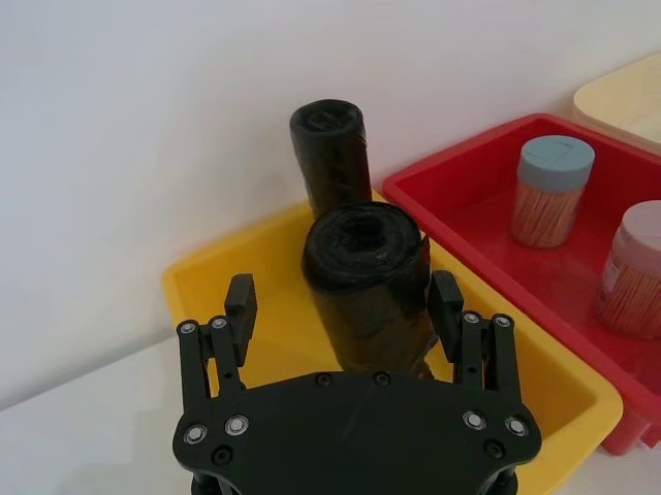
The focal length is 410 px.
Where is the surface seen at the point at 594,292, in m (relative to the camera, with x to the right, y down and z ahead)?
(0.208, 0.034, 0.316)

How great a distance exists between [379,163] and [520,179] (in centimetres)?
11.7

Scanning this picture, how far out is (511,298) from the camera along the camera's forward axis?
0.231 m

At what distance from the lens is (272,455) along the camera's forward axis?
0.325 ft

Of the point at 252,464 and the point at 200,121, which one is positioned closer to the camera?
the point at 252,464

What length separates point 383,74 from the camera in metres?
0.311

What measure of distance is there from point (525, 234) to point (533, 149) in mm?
75

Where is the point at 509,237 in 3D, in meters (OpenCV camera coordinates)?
(0.166, -0.010, 0.373)

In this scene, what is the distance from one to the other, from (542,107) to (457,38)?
0.458 ft

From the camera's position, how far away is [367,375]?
0.390ft

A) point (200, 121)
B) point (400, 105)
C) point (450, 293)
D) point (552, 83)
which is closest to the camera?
point (450, 293)

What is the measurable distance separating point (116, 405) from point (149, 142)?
201 millimetres

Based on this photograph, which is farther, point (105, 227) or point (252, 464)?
point (105, 227)

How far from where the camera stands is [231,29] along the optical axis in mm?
254

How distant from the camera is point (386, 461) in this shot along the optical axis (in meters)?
0.097

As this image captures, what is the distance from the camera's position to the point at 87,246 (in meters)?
0.298

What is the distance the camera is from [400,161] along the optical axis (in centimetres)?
36.8

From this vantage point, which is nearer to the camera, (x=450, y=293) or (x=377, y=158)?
(x=450, y=293)

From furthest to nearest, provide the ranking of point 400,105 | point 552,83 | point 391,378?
point 552,83 → point 400,105 → point 391,378

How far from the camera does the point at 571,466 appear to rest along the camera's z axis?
0.553ft

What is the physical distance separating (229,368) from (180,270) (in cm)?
20.2

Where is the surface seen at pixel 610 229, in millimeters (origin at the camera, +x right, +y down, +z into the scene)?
(247, -17, 353)

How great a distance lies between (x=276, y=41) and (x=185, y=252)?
0.178m
